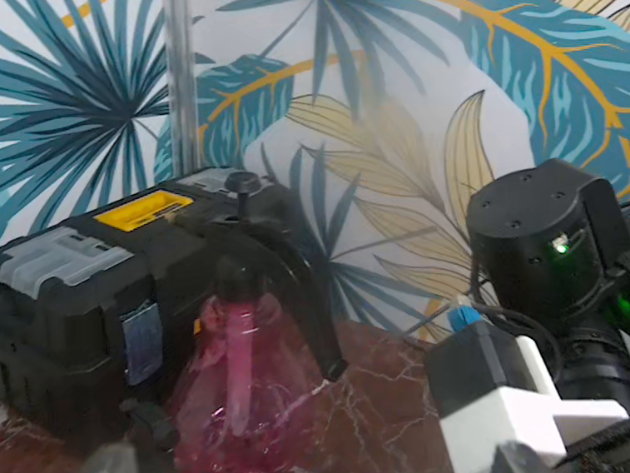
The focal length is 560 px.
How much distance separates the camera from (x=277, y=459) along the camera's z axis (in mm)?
623

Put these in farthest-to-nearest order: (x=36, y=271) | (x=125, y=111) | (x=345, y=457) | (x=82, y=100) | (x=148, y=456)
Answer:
(x=125, y=111) → (x=82, y=100) → (x=345, y=457) → (x=36, y=271) → (x=148, y=456)

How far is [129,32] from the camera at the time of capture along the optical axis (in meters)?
0.830

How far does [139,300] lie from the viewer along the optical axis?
0.621 m

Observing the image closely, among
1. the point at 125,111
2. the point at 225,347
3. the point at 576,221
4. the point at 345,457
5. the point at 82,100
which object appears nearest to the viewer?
the point at 576,221

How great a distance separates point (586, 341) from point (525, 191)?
3.00 inches

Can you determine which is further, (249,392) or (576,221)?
(249,392)

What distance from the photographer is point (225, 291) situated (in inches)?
21.21

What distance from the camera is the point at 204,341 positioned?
0.563m

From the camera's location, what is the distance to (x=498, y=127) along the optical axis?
29.17 inches

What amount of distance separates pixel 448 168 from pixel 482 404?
613mm

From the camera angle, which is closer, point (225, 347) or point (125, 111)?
point (225, 347)

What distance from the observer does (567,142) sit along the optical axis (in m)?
0.711

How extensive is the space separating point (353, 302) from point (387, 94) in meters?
0.332

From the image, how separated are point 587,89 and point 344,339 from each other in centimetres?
45.3

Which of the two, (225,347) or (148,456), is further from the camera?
(225,347)

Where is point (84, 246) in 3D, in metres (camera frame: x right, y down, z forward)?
(-0.269, 0.007, 0.658)

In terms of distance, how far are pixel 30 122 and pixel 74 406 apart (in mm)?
342

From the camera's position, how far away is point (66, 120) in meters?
0.760

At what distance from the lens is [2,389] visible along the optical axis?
69.0 cm

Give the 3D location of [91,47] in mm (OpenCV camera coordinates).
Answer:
(-323, -257, 773)

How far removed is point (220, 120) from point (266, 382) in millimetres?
488

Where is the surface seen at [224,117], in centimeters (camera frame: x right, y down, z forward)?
(-15.5, -19.3, 93.4)
